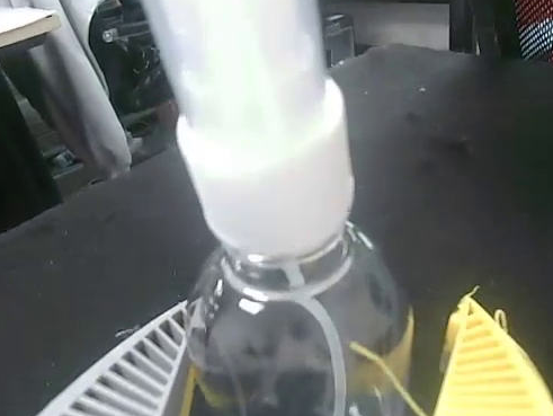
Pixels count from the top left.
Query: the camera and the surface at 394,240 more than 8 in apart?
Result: yes
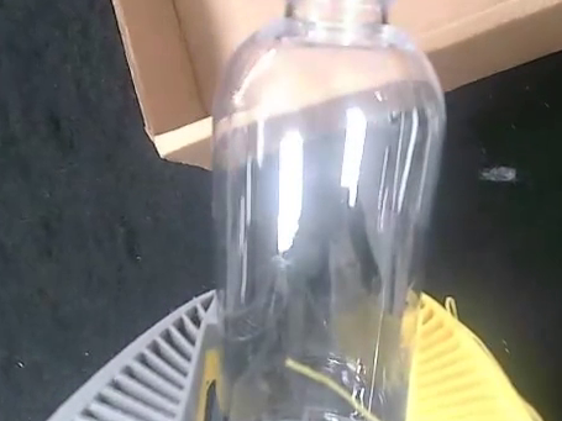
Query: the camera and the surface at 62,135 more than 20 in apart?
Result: no
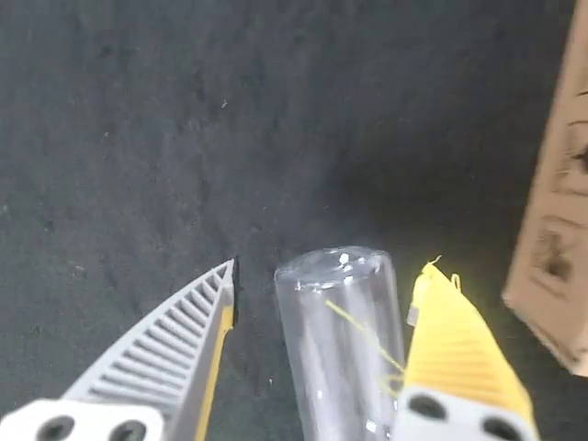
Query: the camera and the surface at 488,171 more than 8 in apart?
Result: no
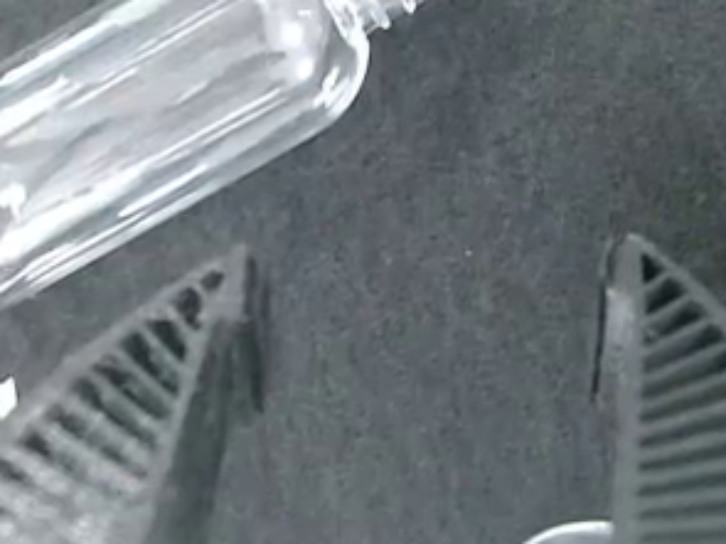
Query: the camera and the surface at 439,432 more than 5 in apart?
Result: yes
